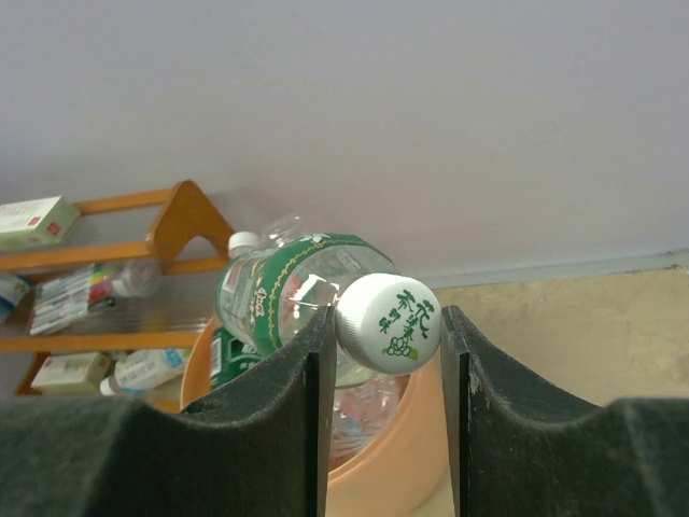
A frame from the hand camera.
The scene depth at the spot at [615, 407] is 4 centimeters.
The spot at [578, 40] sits 42 centimeters from the camera.
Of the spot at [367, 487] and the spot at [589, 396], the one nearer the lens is the spot at [367, 487].
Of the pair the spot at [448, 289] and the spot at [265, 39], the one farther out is the spot at [448, 289].
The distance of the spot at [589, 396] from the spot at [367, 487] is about 32 centimeters.
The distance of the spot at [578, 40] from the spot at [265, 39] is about 30 centimeters.
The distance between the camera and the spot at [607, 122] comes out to 48 centimeters.
